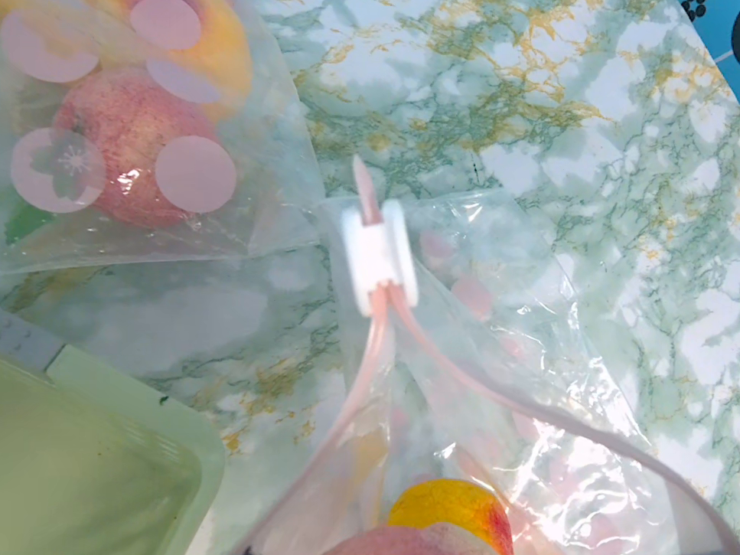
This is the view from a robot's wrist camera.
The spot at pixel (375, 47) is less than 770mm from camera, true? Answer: yes
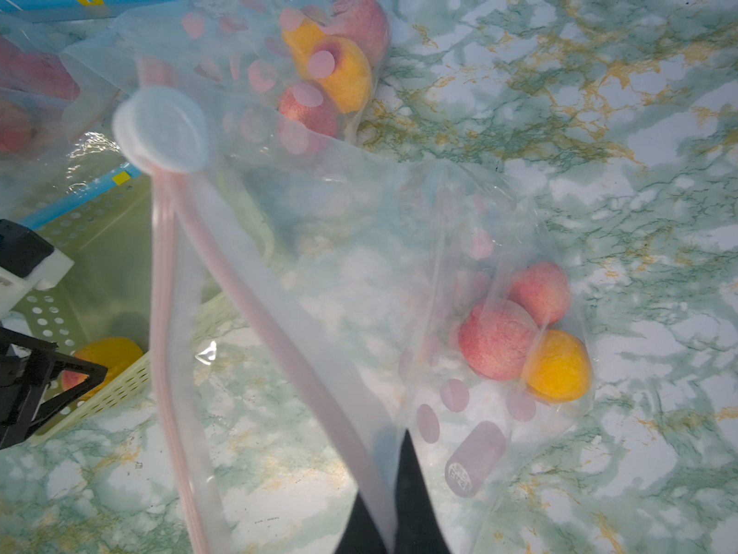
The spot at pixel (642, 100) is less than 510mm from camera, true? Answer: yes
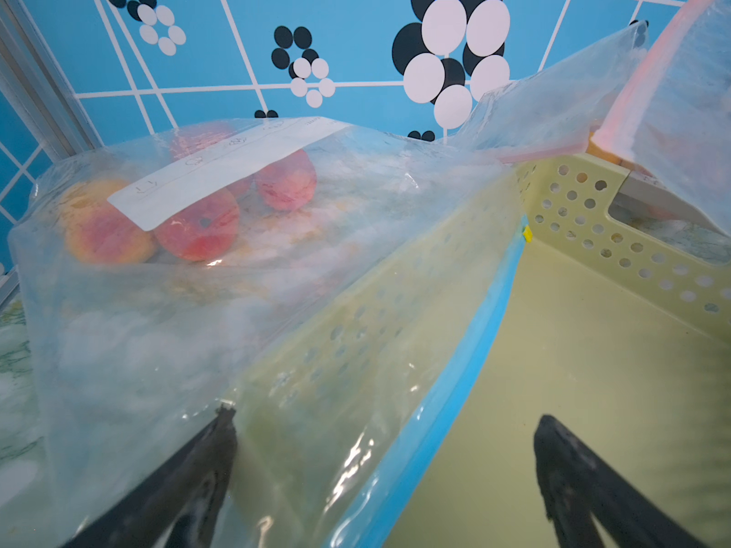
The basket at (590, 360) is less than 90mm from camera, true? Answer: no
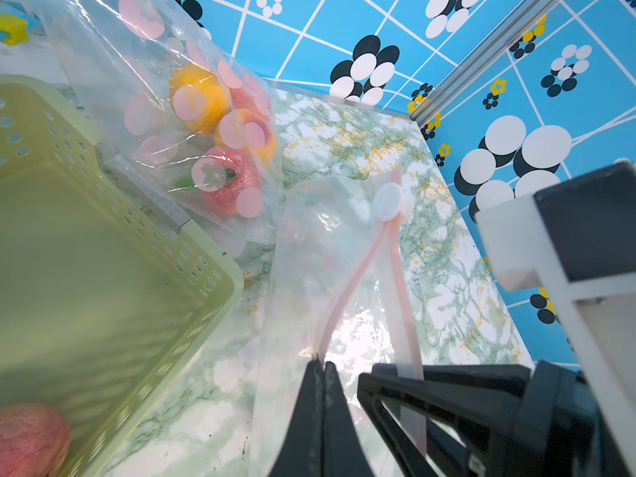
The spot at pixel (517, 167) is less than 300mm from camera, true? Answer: no
